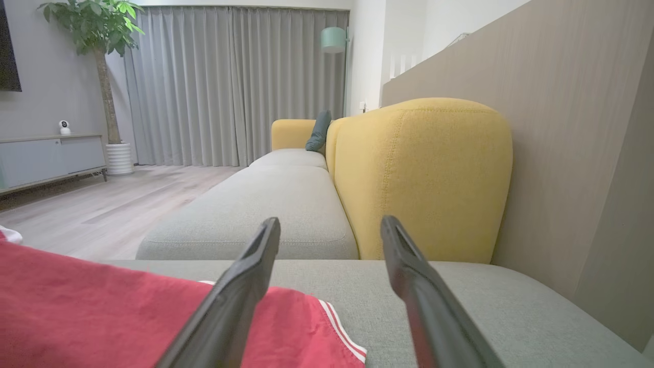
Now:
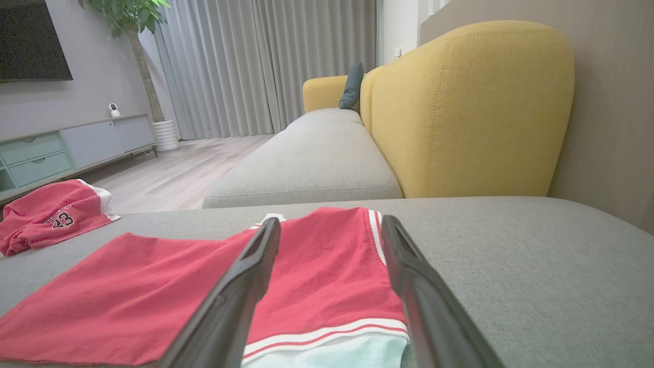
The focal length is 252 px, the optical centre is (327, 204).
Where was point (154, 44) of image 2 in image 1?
[121, 67]
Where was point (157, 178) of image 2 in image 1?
[100, 205]
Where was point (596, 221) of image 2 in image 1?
[534, 297]
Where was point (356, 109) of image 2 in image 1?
[322, 152]
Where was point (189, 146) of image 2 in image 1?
[145, 172]
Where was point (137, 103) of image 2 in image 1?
[93, 123]
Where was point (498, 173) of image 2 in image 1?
[446, 237]
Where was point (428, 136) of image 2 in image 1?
[382, 197]
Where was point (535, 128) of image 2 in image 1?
[478, 197]
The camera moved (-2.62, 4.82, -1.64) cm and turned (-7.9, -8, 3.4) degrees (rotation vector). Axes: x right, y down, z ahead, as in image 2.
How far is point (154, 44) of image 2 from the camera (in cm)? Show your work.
Same point in image 1: (121, 67)
Lens distortion: too large to triangulate
Depth ≈ 334.2 cm
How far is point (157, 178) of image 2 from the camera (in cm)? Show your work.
Same point in image 1: (100, 205)
Lens distortion: too large to triangulate
Depth ≈ 210.7 cm
